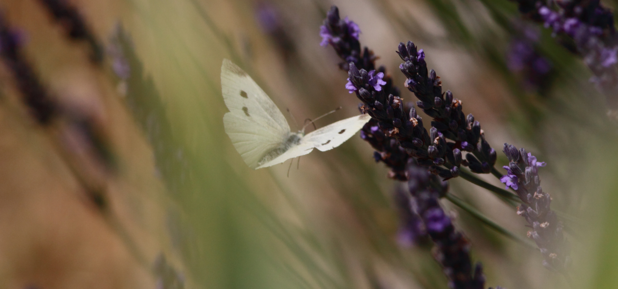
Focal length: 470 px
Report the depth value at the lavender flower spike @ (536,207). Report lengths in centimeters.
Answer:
11.7
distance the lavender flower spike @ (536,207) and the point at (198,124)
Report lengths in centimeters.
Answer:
8.4
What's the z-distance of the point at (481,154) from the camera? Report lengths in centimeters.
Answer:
12.8
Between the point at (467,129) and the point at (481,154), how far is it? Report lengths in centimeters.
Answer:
0.8
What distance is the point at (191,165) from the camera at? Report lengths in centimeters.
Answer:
9.2
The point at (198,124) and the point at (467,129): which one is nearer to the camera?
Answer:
point at (198,124)
